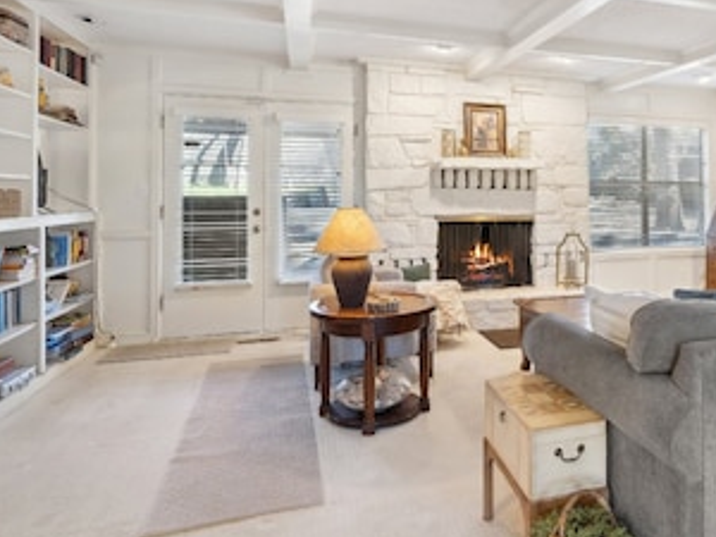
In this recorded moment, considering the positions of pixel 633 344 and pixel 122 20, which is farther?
pixel 122 20

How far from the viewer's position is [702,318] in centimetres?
144

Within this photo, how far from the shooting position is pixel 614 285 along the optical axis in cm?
586

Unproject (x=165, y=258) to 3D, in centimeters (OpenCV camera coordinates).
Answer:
(-147, -14, 540)

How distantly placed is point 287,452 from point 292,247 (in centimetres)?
261

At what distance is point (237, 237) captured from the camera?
5.41m

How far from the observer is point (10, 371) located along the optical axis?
4107mm

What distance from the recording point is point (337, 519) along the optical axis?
242 cm

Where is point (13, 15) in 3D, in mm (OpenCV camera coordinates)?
(-1969, -1557, 3913)

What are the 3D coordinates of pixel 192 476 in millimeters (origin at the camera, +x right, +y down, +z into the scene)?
(-637, 852, 2913)

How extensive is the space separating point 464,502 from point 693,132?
5505 millimetres

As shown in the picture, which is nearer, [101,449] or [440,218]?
[101,449]

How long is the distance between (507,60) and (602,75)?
156 cm

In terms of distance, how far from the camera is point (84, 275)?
5.29 m

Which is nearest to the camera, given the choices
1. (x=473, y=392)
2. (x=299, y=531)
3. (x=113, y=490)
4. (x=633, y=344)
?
(x=633, y=344)

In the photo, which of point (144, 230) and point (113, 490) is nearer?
point (113, 490)

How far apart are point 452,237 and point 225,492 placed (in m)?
3.38

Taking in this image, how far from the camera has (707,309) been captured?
1.45 meters

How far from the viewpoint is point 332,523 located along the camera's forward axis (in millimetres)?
2397

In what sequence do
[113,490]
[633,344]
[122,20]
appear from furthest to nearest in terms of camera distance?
[122,20] → [113,490] → [633,344]

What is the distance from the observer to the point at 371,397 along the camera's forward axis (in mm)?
3106

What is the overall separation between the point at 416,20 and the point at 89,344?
3.46 m

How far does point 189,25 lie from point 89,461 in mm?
2883
